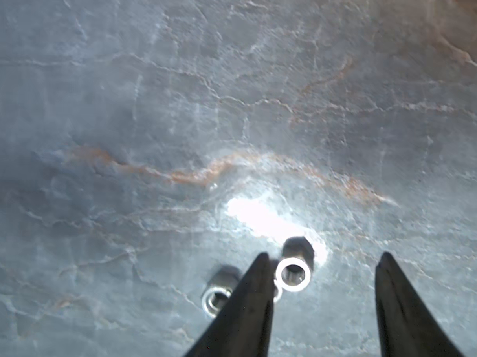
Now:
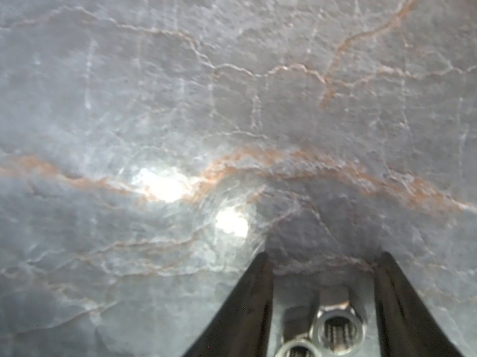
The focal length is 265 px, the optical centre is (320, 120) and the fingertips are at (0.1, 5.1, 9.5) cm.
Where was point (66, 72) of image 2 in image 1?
[121, 95]
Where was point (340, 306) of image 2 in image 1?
[297, 258]
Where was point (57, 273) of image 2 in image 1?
[108, 226]
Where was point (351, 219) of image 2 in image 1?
[306, 202]
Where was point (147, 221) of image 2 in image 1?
[170, 195]
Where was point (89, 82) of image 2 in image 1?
[136, 102]
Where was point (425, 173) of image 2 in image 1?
[357, 174]
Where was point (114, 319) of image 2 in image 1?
[145, 259]
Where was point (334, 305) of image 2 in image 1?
[293, 257]
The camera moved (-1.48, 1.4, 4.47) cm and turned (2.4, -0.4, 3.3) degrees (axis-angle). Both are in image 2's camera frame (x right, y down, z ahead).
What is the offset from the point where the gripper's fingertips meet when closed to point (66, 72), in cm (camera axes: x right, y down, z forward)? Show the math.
Match in image 1: (121, 95)
Lens distortion: small
With the camera's turn undone = (121, 95) rotated by (-2.4, 0.4, -3.3) degrees = (124, 118)
Disparity in x = 124 − 66 = 58 px
Pixels from centre = 124 − 320 = -196 px
Depth = (focal length × move right − pixels from centre × move ahead) ÷ disparity = (265 × (-1.48) − (-196) × 4.47) ÷ 58 = (-392.2 − (-876.12)) ÷ 58 = 483.92 ÷ 58 = 8.3 cm
Right of the camera ≈ -8.1 cm
Down from the camera ≈ -1.4 cm
Offset = (right, down, depth) − fingertips = (-8.1, -1.4, 8.3) − (0.1, 5.1, 9.5) = (-8.2, -6.5, -1.2) cm
Would closing now pinch that exact spot? no
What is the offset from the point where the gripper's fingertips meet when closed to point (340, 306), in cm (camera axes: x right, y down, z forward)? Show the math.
Match in image 1: (297, 258)
Lens distortion: small
With the camera's turn undone = (297, 258) rotated by (-2.4, 0.4, -3.3) degrees = (307, 273)
Disparity in x = 307 − 340 = -33 px
Pixels from centre = 307 − 320 = -13 px
Depth = (focal length × move right − pixels from centre × move ahead) ÷ disparity = (265 × (-1.48) − (-13) × 4.47) ÷ (-33) = (-392.2 − (-58.11)) ÷ (-33) = -334.09 ÷ (-33) = 10.1 cm
Right of the camera ≈ 0.7 cm
Down from the camera ≈ 6.6 cm
Offset = (right, down, depth) − fingertips = (0.7, 6.6, 10.1) − (0.1, 5.1, 9.5) = (0.6, 1.5, 0.6) cm
Would closing now pinch that exact spot? maybe
